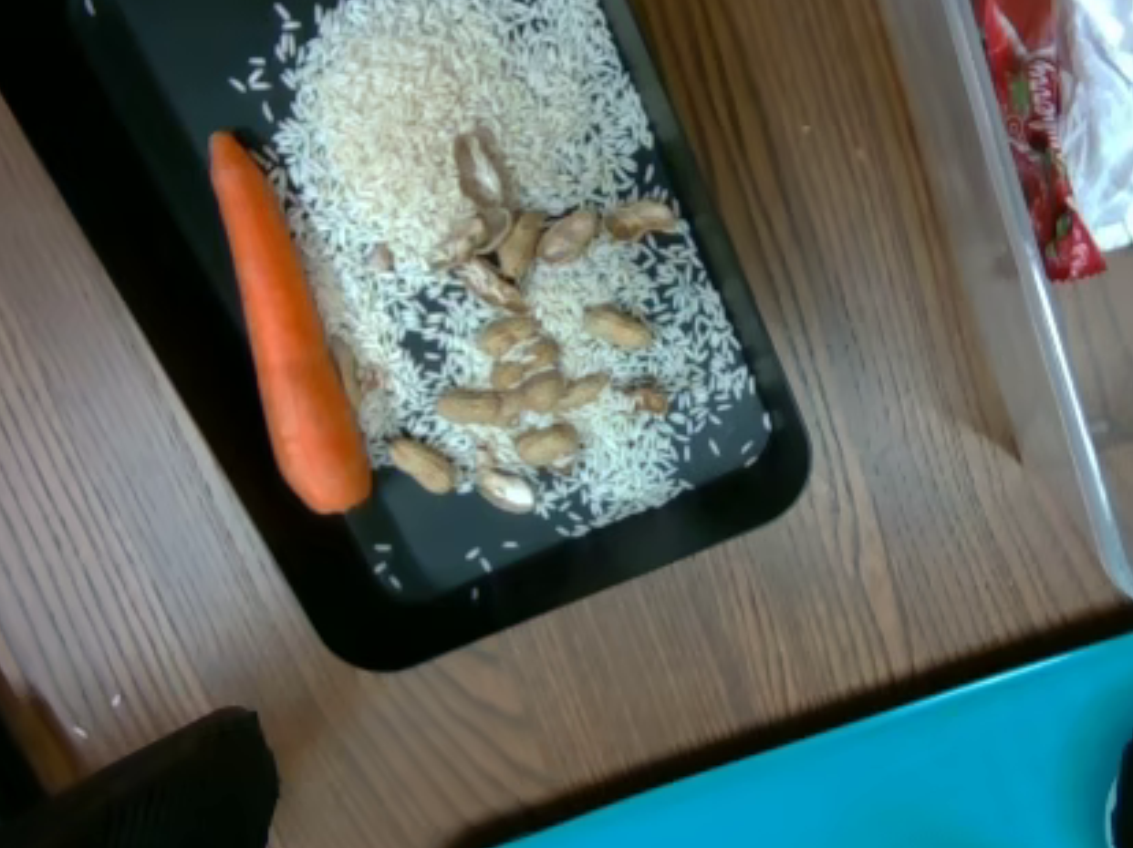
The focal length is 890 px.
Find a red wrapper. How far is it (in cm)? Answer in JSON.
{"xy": [1019, 72], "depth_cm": 27.2}
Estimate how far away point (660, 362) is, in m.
0.329
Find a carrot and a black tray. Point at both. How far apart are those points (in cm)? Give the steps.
Carrot: at (316, 441), depth ≈ 30.9 cm
Black tray: at (121, 143), depth ≈ 30.0 cm
Difference across the image ≈ 12.0 cm
Depth difference = 30.9 − 30.0 = 0.9 cm
Total distance = √(difference across the image² + depth difference²) = √(12.0² + 0.9²) = 12.0 cm
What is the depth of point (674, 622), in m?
0.360
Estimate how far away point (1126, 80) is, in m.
0.273
